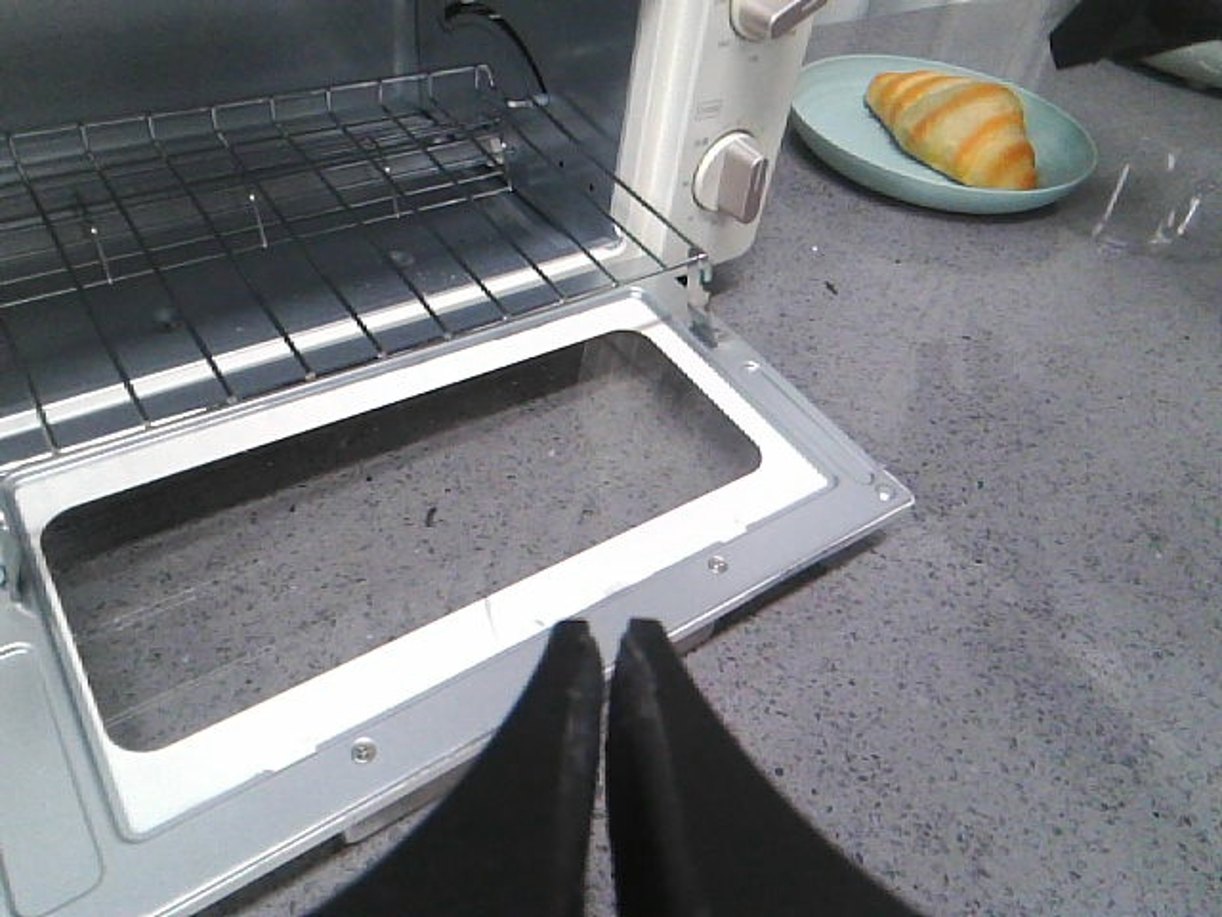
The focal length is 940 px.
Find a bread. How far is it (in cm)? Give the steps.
Pixel: (961, 125)
Edge pixels: (877, 115), (1030, 142)
Size in pixels = √((1030 − 877)² + (142 − 115)²) = 155 px
Actual size ≈ 9.8 cm
Depth = focal length × actual size ÷ size in pixels = 940 × 9.8 ÷ 155 = 59.4 cm
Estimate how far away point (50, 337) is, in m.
0.341
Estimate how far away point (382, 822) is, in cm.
26.2
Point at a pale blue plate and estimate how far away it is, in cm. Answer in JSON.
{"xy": [833, 119], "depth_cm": 63.4}
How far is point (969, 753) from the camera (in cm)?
30.1
